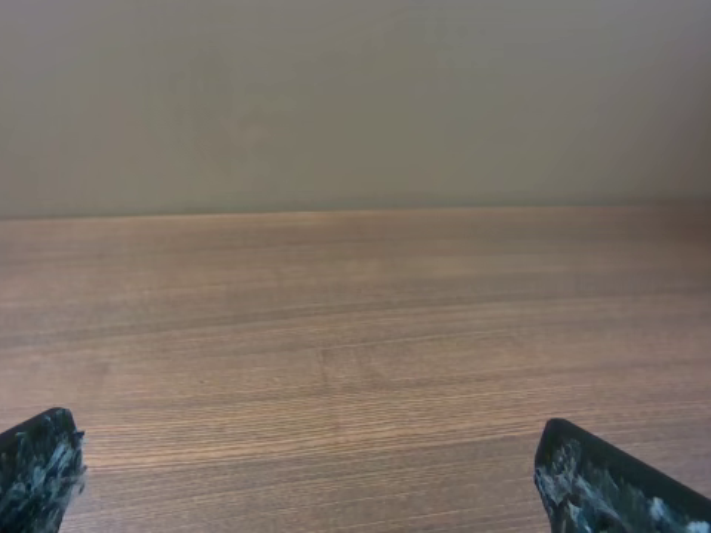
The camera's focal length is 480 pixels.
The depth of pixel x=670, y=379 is 39.5cm.
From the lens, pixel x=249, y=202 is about 62.5cm away.
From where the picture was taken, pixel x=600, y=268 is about 55.2cm away.
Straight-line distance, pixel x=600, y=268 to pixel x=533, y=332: 17.2cm.
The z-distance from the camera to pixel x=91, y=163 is 55.3cm.
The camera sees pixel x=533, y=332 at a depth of 43.5cm.
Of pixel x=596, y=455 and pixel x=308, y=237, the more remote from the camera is pixel x=308, y=237.
